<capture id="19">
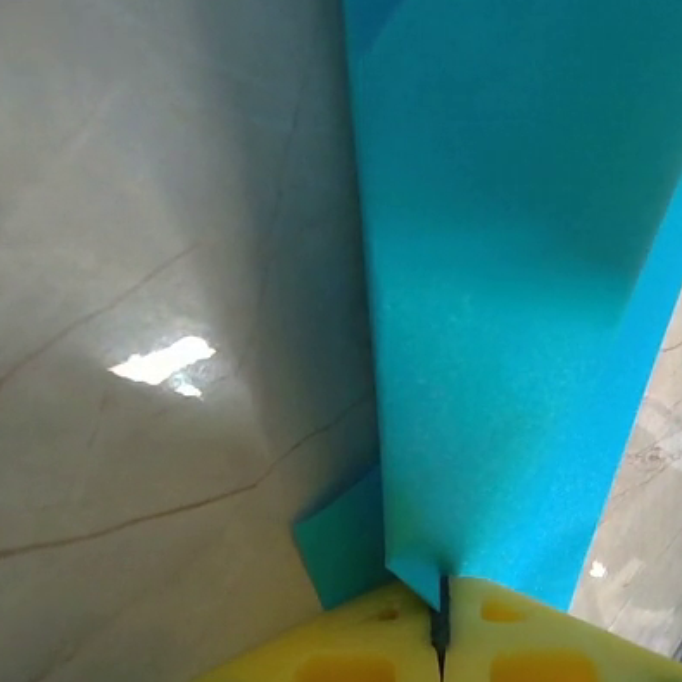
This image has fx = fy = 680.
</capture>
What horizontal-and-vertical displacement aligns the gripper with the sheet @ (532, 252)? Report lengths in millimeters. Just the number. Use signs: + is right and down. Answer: 11, -48
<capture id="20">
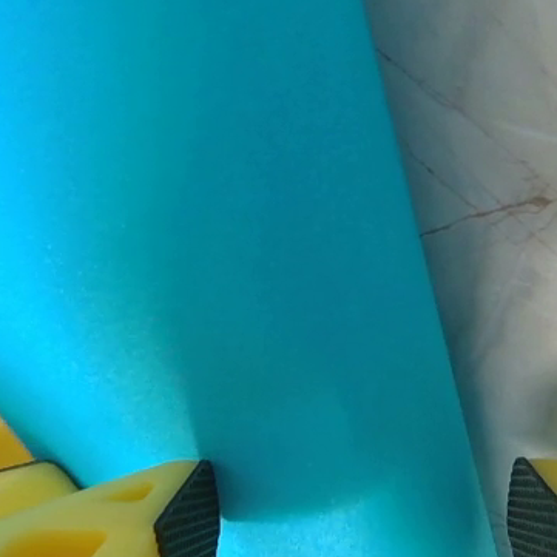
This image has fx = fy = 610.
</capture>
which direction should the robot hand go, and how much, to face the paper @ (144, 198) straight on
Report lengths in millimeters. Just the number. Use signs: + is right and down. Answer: -26, -47
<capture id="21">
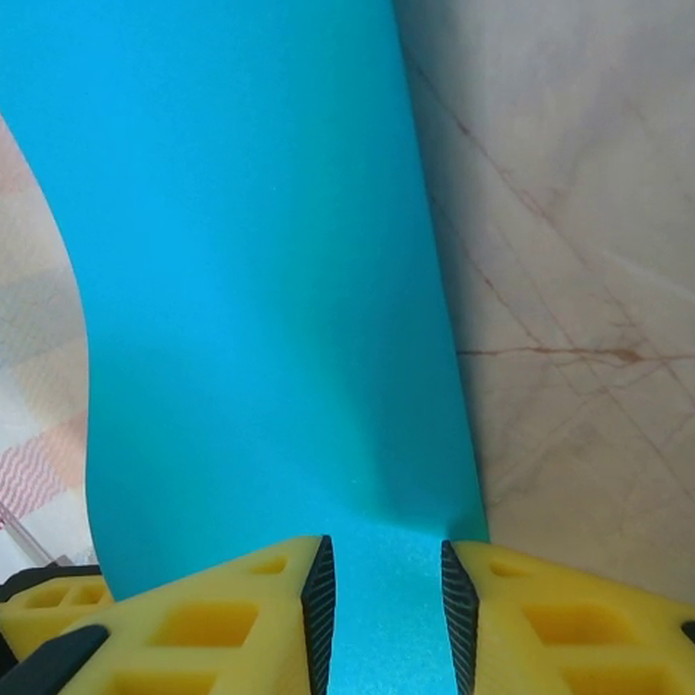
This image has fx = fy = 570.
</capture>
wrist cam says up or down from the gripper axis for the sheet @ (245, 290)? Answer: up
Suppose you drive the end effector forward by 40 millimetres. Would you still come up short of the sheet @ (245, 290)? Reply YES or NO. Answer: NO
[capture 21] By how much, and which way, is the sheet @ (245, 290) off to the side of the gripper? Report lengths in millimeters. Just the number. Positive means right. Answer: -23
